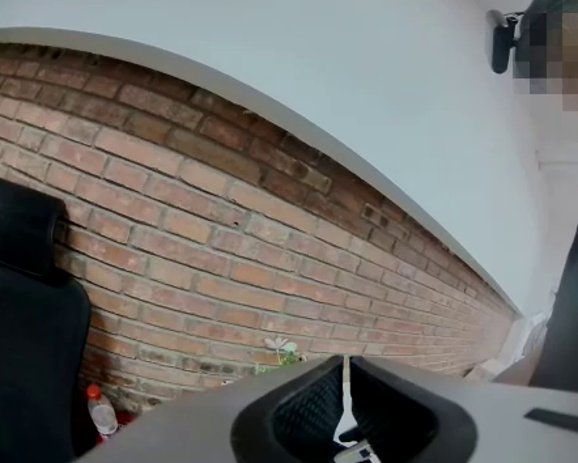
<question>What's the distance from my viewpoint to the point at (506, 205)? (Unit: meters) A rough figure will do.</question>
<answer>Its depth is about 0.68 m.</answer>
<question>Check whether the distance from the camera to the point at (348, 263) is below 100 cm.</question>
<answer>Yes</answer>
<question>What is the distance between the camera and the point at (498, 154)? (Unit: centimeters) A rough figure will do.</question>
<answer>Roughly 62 cm.</answer>
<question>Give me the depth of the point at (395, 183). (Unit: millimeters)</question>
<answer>Estimated at 444 mm.</answer>
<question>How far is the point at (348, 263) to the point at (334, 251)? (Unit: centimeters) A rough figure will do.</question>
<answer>That's roughly 7 cm.</answer>
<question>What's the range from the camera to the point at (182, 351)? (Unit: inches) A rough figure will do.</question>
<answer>18 in.</answer>
